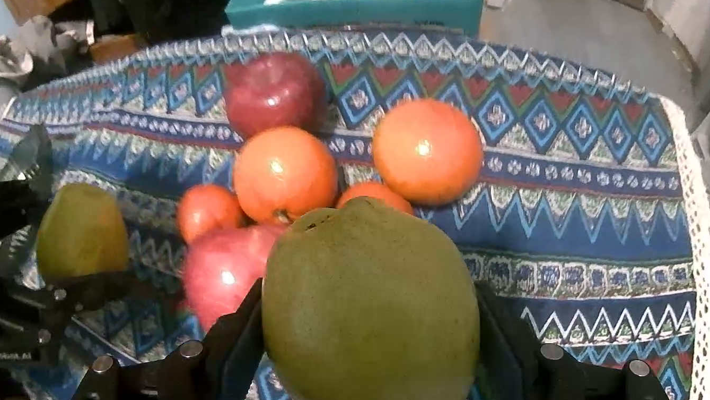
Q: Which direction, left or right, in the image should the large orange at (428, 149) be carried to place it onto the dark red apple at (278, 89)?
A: left
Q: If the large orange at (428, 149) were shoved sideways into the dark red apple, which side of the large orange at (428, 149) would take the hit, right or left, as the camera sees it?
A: left
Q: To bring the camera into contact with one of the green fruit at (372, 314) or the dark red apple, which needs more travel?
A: the dark red apple
